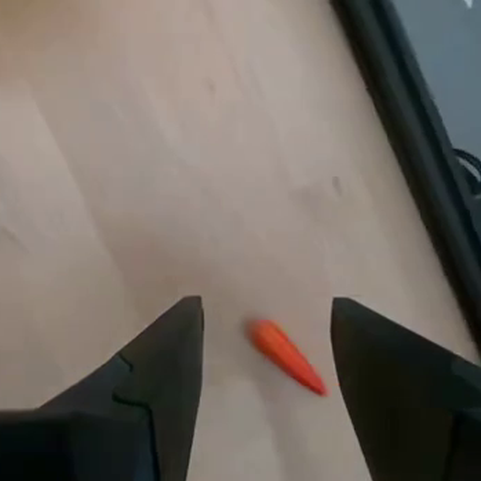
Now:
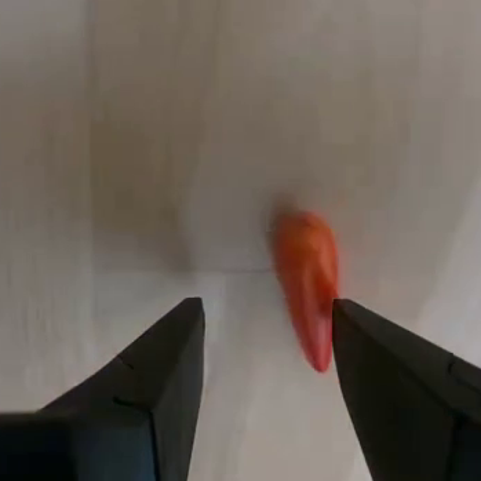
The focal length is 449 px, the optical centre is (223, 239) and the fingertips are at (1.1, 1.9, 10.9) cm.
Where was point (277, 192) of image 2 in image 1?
[244, 314]
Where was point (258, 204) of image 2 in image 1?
[235, 319]
